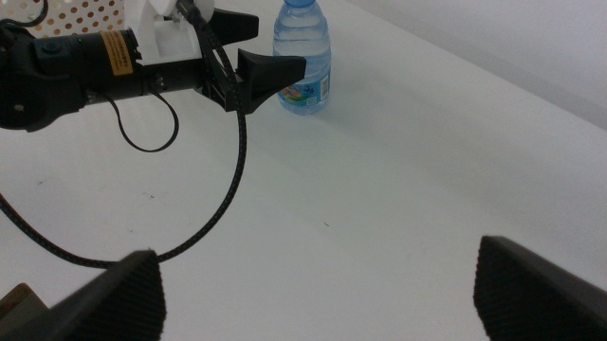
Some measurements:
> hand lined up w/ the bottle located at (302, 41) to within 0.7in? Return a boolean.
false
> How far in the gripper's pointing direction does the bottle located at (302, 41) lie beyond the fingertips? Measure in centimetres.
37.1cm
